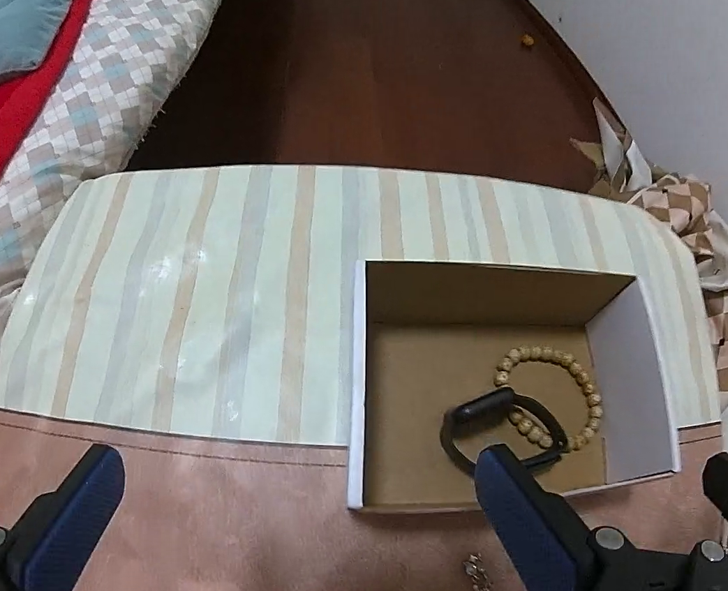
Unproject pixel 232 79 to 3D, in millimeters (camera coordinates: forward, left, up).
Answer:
(1123, 368, 657)

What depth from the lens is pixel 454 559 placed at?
0.692 feet

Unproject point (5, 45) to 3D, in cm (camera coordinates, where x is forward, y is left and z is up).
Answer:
(32.8, 43.2, 33.6)

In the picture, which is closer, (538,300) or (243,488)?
(243,488)

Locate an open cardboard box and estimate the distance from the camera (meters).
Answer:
(636,364), 0.223 meters

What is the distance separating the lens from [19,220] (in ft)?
0.915

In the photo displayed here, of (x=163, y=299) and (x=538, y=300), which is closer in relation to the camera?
(x=538, y=300)

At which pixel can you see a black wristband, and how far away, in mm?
[496, 425], 248 mm

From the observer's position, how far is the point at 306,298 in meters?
0.283

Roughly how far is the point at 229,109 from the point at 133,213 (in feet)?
2.872

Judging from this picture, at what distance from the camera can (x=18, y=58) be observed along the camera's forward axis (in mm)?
338

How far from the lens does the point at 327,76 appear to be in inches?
45.06

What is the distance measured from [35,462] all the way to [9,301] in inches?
5.65

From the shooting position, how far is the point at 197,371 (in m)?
0.253

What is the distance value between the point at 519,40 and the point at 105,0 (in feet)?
4.811

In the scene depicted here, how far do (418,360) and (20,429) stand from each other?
11.08 inches

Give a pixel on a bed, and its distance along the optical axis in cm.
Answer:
(49,79), 36.0 cm

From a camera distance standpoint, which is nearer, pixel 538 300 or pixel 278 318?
pixel 538 300

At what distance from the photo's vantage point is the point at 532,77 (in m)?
1.252

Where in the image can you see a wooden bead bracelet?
[553, 400]

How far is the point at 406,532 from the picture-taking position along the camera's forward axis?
218 millimetres
